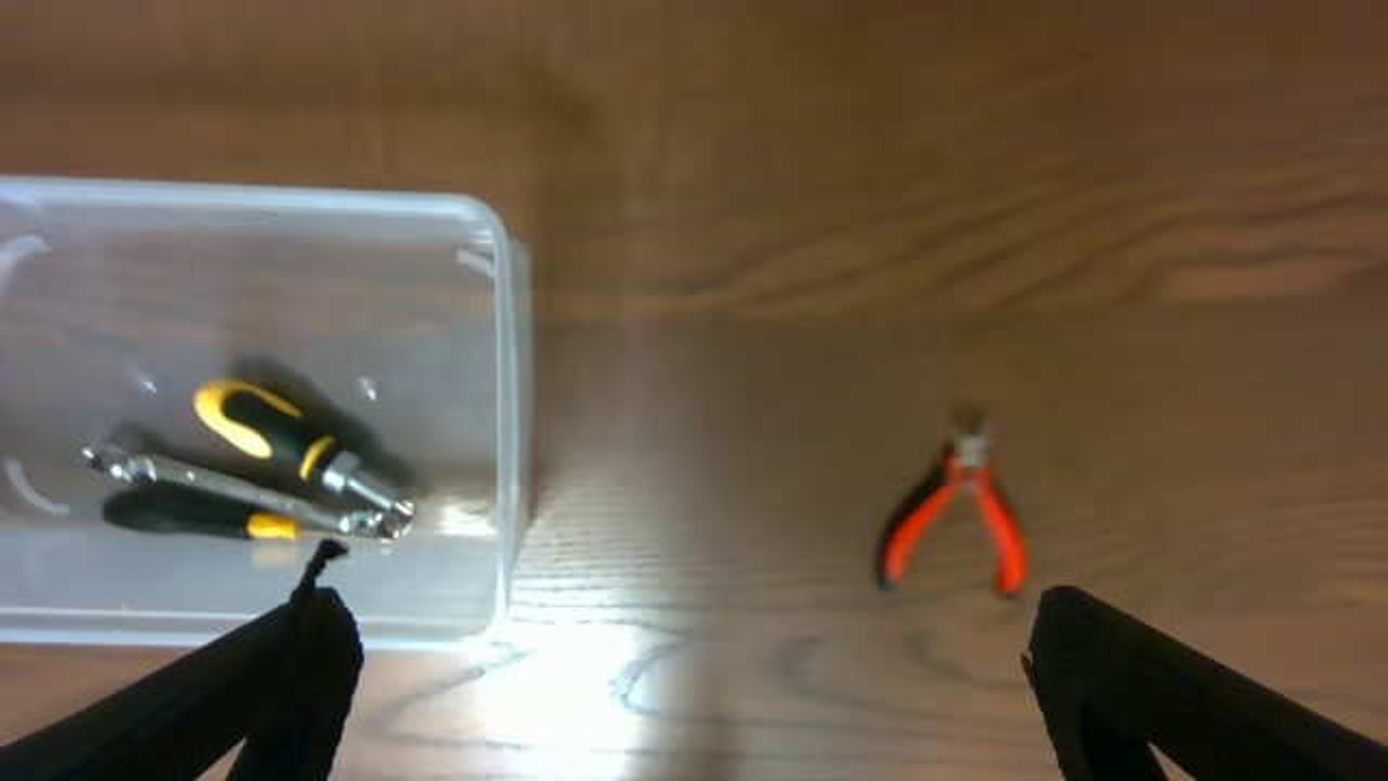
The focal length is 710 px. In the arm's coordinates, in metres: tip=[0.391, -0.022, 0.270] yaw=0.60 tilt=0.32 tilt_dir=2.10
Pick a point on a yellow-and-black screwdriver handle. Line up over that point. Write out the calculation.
Yellow-and-black screwdriver handle: pixel (256, 421)
Where the gripper would land: (679, 395)
Error right in the picture ≈ -0.214 m
Error up in the picture ≈ -0.011 m
Picture right, in the arm's axes = (cos(yaw), sin(yaw)) = (cos(0.60), sin(0.60)) = (0.825, 0.565)
Picture up, in the arm's axes = (-sin(yaw), cos(yaw)) = (-0.565, 0.825)
Move = error right × picture right + error up × picture up = -0.214 × (0.825, 0.565) + (-0.011) × (-0.565, 0.825) = (-0.170, -0.130) m
Target = tip + move = (0.391, -0.022) + (-0.170, -0.130) = (0.221, -0.152) m
Distance to move = √((-0.170)² + (-0.130)²) = 0.214 m
Lined up before the move (within 0.02 m)? 0.214 ≥ 0.02, so no
